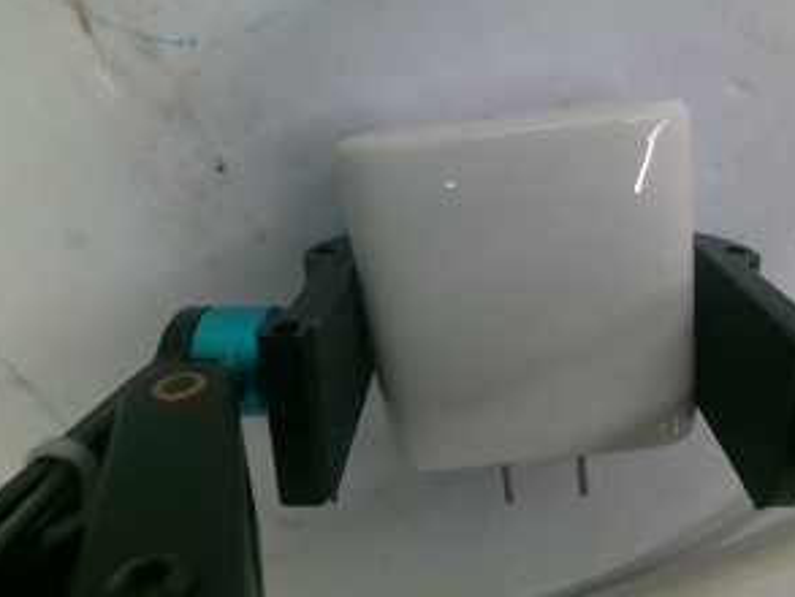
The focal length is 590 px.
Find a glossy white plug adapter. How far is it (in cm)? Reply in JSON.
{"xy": [522, 210], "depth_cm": 7.0}
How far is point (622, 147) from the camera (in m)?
0.07
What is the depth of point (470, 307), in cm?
7.3
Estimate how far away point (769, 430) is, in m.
0.07
